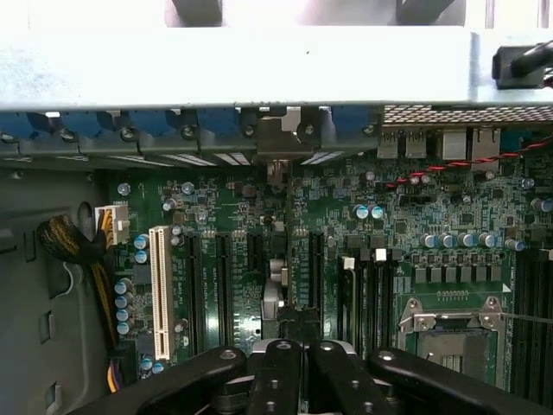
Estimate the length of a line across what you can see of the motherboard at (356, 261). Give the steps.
True size ≈ 27.6 cm
Endpoints: (114, 253), (519, 267)
Size in the image = √((519 − 114)² + (267 − 253)²) = 405 px
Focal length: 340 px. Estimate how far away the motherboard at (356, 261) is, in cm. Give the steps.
Depth = focal length × true size / size in the image = 340 × 27.6 / 405 = 23.2 cm
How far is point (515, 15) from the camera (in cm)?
24.0
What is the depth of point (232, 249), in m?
0.227
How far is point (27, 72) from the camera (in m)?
0.072
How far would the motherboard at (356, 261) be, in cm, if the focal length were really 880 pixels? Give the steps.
Depth = focal length × true size / size in the image = 880 × 27.6 / 405 = 60.0 cm
